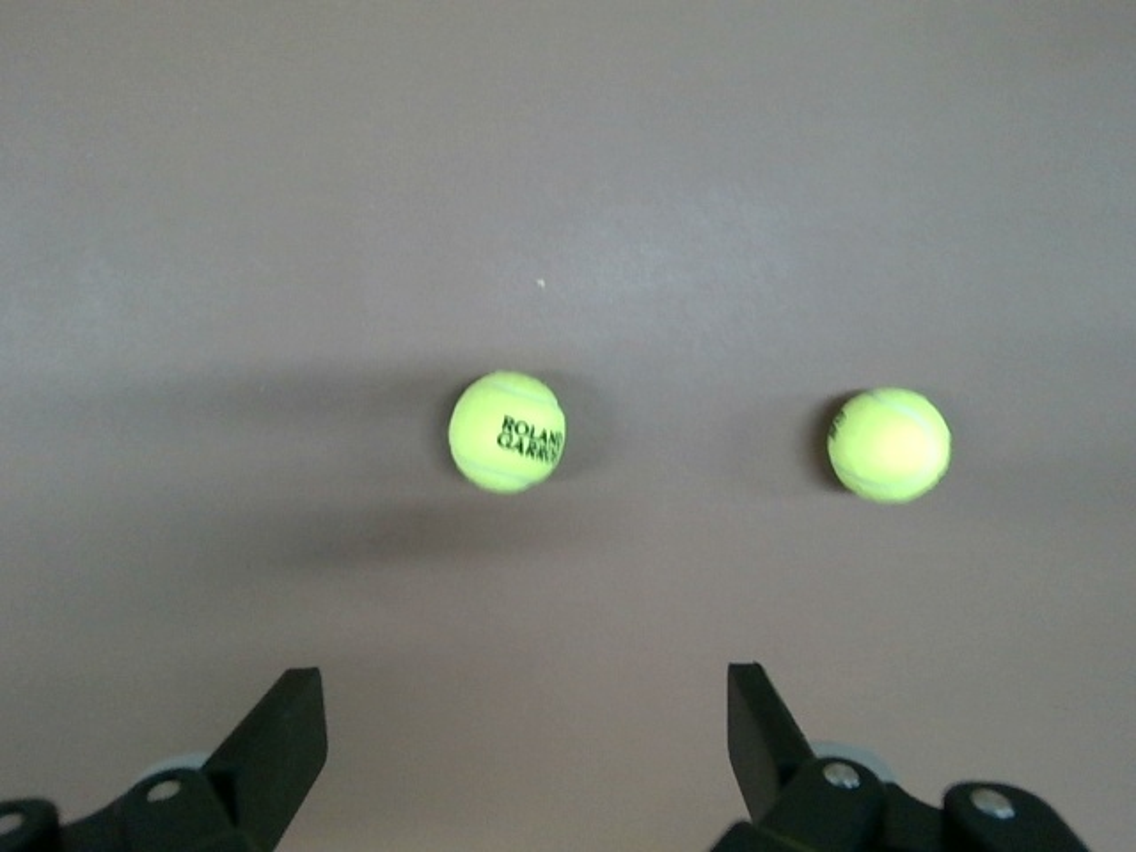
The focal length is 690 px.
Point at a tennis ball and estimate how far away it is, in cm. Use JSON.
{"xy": [506, 425], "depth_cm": 37.2}
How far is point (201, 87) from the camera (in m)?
0.393
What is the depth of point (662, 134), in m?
0.409
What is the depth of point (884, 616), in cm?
46.0
